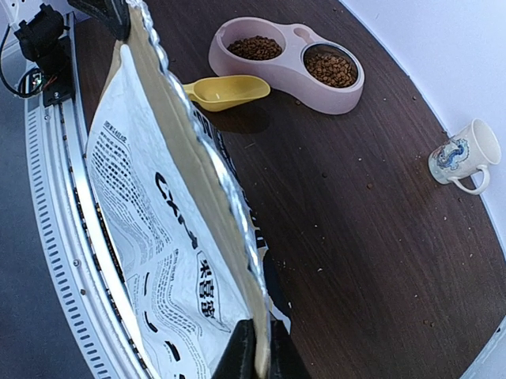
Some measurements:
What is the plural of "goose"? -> The plural of "goose" is "geese".
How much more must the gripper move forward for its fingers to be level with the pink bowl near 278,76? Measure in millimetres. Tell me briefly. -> Looks like 420 mm.
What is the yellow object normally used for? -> It is a scoop, used for picking up and pouring out dry food.
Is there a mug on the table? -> Yes, there is a mug on the table.
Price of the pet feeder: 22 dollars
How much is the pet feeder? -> The pet feeder costs 22 dollars.
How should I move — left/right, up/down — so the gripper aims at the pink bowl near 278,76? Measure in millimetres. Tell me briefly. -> Translate 35 mm right and 88 mm up.
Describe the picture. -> A gripper is at a printed bag on a dark wooden table, with a pink double feeding dish of brown kibble, a yellow scoop and a white mug nearby.
